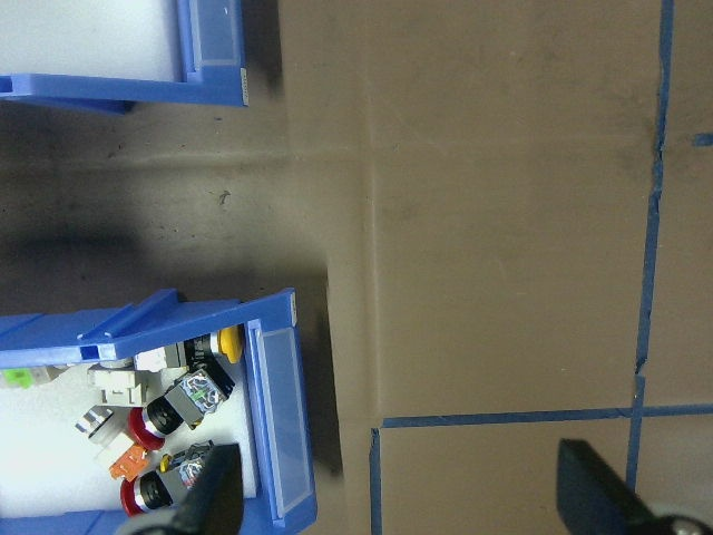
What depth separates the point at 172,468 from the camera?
416mm

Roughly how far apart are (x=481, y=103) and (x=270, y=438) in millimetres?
301

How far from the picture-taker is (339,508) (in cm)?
47.9

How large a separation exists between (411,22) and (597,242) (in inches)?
9.09

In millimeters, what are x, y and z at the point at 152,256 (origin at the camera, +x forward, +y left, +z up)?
(427, 173, 8)

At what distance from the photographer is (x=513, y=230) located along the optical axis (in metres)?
0.424

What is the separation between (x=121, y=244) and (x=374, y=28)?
0.872 ft

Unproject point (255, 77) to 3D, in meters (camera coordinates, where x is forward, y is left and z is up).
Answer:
(0.398, 0.081, 0.146)

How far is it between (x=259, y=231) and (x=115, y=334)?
5.68 inches

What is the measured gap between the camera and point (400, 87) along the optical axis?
40.0 cm

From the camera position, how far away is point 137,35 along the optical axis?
0.387 m

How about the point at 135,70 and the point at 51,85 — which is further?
the point at 135,70

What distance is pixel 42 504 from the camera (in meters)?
0.455

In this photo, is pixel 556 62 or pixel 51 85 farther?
pixel 556 62

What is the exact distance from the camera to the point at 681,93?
0.401 meters

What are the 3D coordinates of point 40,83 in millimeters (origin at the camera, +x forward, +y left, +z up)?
(275, 172, 99)

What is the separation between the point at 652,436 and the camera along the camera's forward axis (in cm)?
46.5

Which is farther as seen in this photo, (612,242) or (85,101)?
(612,242)

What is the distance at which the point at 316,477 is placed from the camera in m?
0.473

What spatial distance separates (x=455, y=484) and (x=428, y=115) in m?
0.329

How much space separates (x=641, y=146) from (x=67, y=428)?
526 mm
